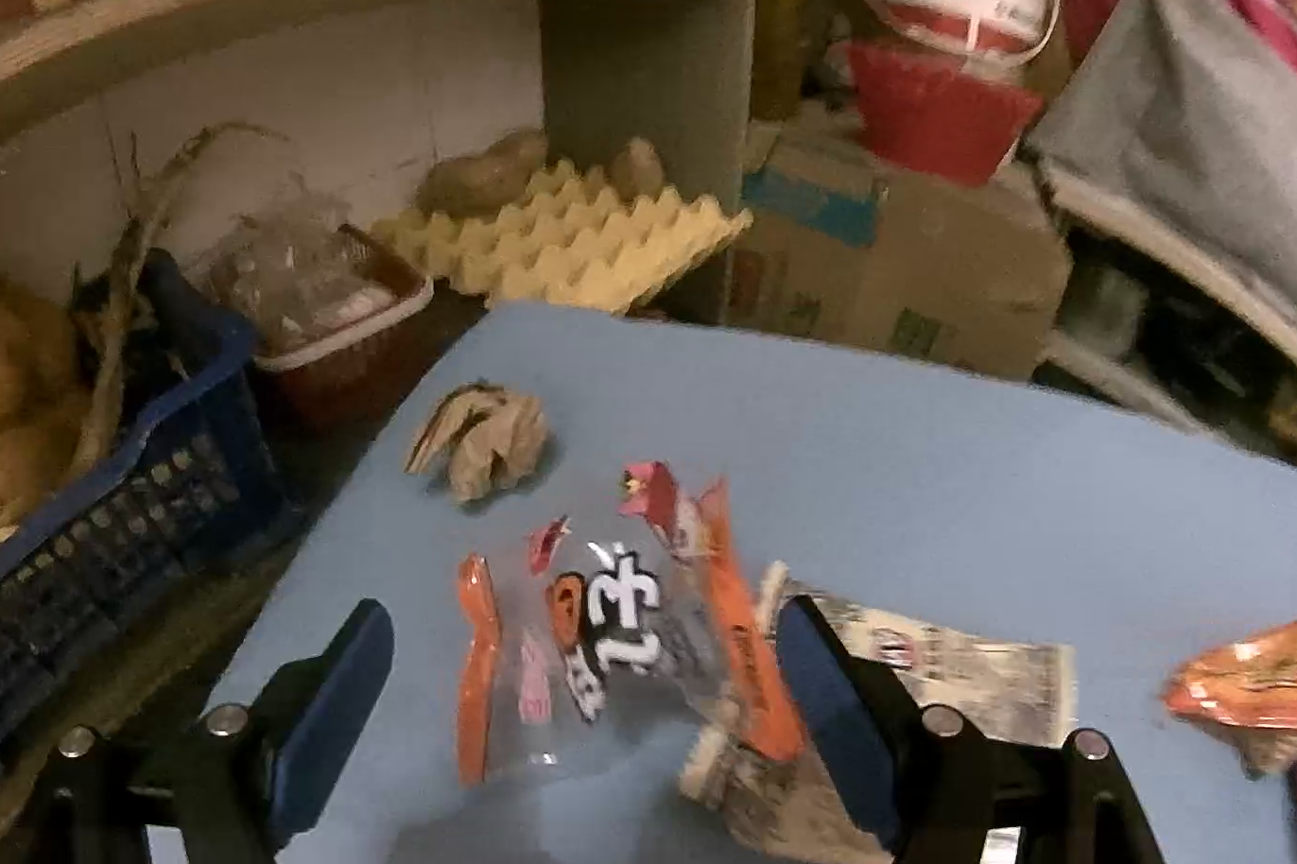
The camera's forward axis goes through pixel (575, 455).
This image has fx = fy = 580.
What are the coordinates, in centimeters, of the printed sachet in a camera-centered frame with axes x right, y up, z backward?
(12.3, -7.3, -13.4)
